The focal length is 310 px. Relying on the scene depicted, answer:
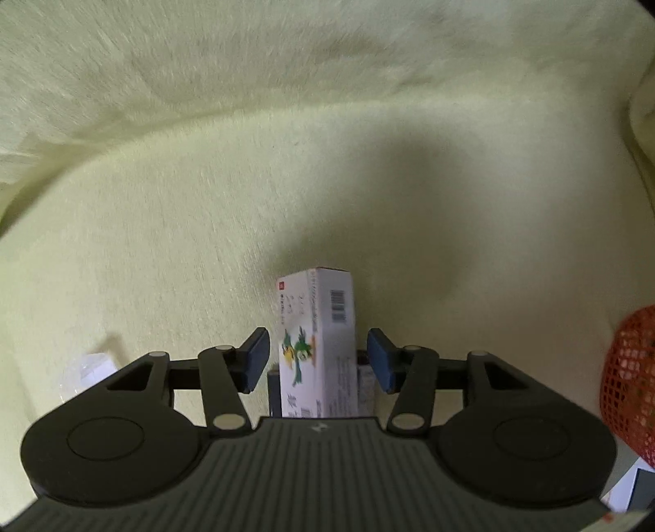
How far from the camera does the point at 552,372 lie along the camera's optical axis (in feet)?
0.63

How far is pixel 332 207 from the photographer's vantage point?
0.20m

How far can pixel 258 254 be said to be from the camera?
0.19m

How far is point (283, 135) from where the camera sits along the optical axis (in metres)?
0.21

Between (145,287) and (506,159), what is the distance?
29.7cm

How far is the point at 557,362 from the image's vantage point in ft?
0.63

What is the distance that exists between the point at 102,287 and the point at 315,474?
220 mm

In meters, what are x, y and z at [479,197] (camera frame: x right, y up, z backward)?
(0.116, 0.053, -0.209)

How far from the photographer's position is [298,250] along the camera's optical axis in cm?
19.4

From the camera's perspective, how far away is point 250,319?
18.6 cm

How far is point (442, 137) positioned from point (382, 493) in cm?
23.6

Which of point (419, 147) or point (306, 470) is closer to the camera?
point (306, 470)

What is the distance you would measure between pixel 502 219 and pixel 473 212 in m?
0.03

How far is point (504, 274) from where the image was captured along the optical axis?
0.659 feet

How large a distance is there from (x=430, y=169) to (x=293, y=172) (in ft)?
0.33

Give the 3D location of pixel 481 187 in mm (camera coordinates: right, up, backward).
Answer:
(119, 61, -210)

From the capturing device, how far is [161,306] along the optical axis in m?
0.19

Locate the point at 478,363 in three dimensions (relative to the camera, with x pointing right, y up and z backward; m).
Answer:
(0.049, -0.031, -0.087)

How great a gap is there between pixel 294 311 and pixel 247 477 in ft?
0.33

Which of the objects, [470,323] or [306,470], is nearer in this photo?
[306,470]
